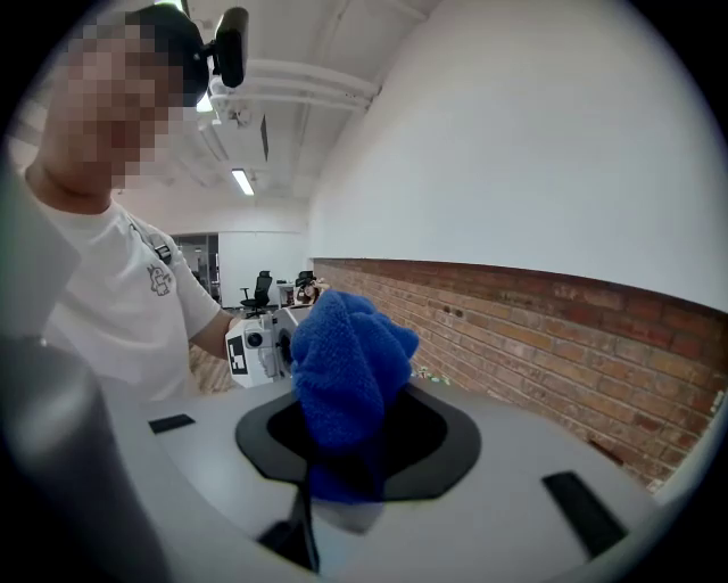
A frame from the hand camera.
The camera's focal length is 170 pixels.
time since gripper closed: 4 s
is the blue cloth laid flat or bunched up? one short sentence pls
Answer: The blue cloth is bunched up.
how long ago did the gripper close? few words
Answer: 4 s ago
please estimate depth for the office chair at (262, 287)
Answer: approx. 390 cm
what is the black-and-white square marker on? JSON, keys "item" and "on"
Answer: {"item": "black-and-white square marker", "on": "white device by the person's hand"}
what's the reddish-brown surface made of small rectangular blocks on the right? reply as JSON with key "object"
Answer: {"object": "brick wall"}
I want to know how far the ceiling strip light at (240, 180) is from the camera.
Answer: approx. 254 cm
